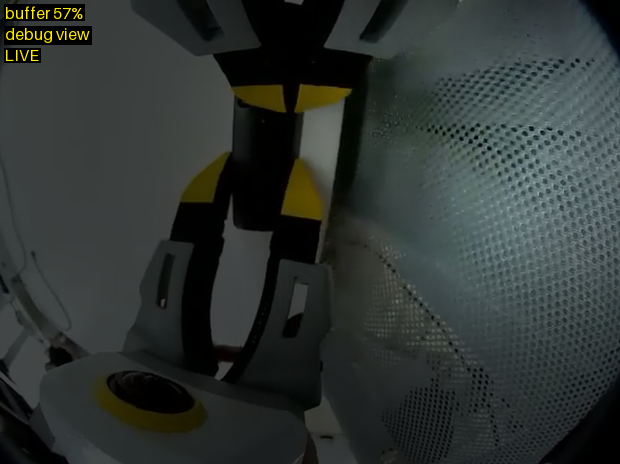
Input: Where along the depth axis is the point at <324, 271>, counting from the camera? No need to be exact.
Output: 11 centimetres
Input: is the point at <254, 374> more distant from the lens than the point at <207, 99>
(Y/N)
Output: N
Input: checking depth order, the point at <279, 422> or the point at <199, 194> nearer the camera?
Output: the point at <279, 422>
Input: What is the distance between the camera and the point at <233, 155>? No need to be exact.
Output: 14 centimetres
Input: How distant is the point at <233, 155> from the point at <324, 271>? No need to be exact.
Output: 9 centimetres
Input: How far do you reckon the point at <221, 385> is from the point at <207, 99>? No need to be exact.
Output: 16 centimetres
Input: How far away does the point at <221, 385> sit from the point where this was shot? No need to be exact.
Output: 7 centimetres
